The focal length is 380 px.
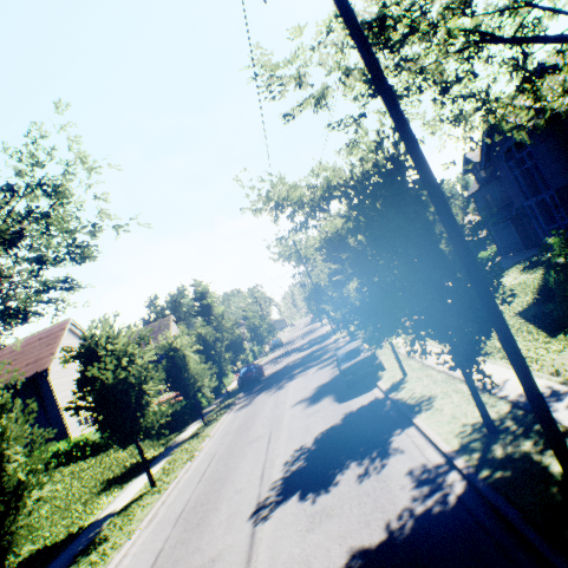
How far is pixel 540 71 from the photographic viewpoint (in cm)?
2267

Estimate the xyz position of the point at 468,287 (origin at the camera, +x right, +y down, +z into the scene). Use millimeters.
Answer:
(3658, 67, 7298)

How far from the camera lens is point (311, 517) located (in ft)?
26.9

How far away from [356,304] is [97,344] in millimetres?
12031

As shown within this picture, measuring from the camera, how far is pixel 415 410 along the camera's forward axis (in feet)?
36.2

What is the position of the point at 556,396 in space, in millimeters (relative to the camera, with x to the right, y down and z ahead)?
(6069, 2488, 8139)

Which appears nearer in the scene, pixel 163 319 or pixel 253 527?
pixel 253 527

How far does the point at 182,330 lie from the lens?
24535 millimetres

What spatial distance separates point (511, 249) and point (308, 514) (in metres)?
34.4

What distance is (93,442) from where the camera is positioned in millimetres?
28744

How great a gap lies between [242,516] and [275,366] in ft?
99.3

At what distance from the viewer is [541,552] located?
15.5 feet

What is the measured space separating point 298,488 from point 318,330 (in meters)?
57.0

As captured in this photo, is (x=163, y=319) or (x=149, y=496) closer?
(x=149, y=496)

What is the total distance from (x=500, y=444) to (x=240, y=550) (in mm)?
5843

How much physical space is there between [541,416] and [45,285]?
1973cm

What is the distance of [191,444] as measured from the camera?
19810 mm

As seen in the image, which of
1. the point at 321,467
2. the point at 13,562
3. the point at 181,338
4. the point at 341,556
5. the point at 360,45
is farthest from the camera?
the point at 181,338

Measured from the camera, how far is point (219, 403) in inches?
1227

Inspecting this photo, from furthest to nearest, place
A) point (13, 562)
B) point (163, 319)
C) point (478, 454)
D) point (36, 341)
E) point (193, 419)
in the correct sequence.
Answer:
point (163, 319)
point (36, 341)
point (193, 419)
point (13, 562)
point (478, 454)

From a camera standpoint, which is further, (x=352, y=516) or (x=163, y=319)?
(x=163, y=319)

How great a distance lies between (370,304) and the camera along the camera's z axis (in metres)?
8.14

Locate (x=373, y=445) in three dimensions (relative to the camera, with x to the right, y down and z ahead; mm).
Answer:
(2464, 4395, 10273)
